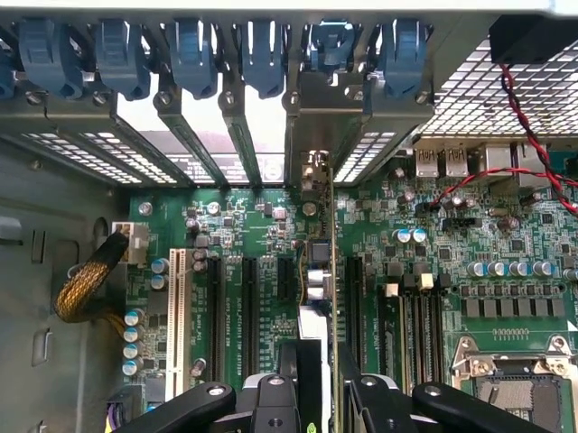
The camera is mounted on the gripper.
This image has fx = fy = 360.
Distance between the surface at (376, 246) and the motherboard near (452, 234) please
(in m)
The actual distance between the surface at (376, 246) and the motherboard near (452, 234) is close to 0.05 m.
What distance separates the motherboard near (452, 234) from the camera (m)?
The depth of the motherboard near (452, 234) is 0.22 m.
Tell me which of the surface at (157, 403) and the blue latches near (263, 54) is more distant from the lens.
Given the surface at (157, 403) and the blue latches near (263, 54), the farther one from the lens is the surface at (157, 403).
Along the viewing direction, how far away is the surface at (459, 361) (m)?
The photo places the surface at (459, 361) at a depth of 0.21 m.
